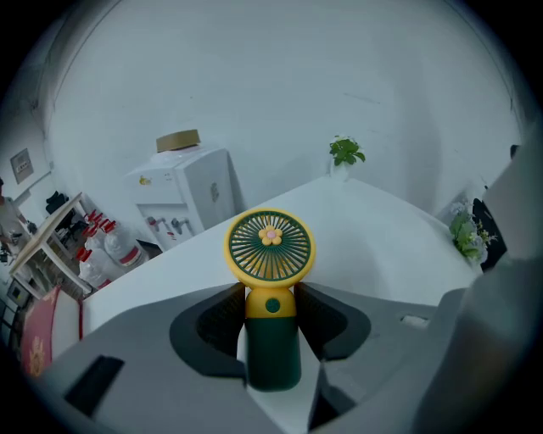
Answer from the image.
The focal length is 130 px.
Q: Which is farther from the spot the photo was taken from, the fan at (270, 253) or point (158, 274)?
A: Point (158, 274)
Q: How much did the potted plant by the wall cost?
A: Can't tell from the photo.
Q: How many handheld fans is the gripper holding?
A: One
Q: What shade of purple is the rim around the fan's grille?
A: It's yellow, not purple.
